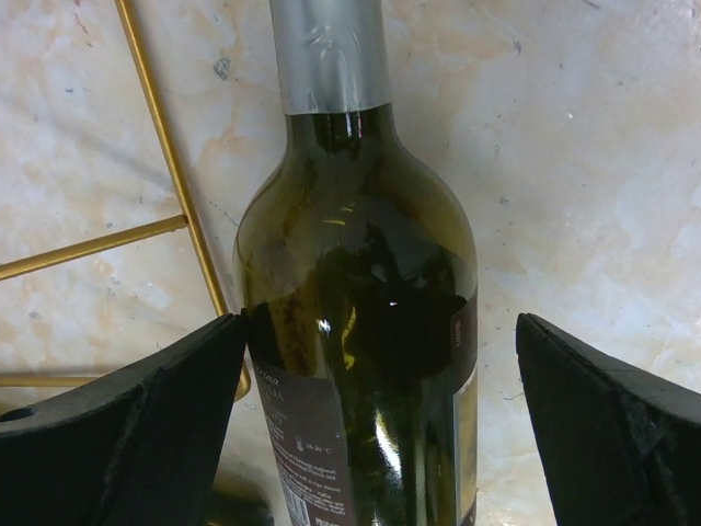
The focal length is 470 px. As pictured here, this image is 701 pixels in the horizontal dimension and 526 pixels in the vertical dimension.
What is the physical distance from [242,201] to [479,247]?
0.310 ft

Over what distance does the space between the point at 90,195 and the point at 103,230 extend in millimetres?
16

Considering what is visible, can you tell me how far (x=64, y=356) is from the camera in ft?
0.838

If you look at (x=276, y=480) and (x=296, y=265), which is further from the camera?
(x=276, y=480)

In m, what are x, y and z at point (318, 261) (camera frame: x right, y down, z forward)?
(-0.008, 0.000, 0.116)

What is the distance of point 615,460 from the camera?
0.084 metres

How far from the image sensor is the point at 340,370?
12.2cm

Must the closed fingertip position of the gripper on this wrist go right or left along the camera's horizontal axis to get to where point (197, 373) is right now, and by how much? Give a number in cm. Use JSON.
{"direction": "left", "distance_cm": 4.5}

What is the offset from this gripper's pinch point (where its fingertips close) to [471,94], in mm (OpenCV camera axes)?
(31, -75, 5)

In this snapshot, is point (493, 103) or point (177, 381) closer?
point (177, 381)

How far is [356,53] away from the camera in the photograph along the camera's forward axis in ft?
0.364

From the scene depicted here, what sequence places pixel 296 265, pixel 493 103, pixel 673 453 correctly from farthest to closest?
pixel 493 103 > pixel 296 265 > pixel 673 453

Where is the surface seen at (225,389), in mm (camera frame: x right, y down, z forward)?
(-35, 35, 133)

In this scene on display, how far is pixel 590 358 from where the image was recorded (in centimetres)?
10.1

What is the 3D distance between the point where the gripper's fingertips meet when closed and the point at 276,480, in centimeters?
15.7

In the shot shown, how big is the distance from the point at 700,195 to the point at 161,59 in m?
0.193

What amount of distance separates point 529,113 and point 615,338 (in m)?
0.094

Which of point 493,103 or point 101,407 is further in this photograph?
point 493,103

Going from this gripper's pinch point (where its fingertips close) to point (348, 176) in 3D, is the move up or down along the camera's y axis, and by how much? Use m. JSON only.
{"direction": "up", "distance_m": 0.041}

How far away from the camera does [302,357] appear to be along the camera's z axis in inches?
4.87

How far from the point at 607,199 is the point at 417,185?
0.079 meters

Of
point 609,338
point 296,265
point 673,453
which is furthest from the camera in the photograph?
point 609,338

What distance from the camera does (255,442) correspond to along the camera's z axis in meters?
0.251

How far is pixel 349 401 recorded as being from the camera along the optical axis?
12.6 cm

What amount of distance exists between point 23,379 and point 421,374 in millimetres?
243

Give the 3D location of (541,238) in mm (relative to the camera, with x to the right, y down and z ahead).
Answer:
(70, -9, 169)

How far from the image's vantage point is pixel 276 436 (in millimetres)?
149
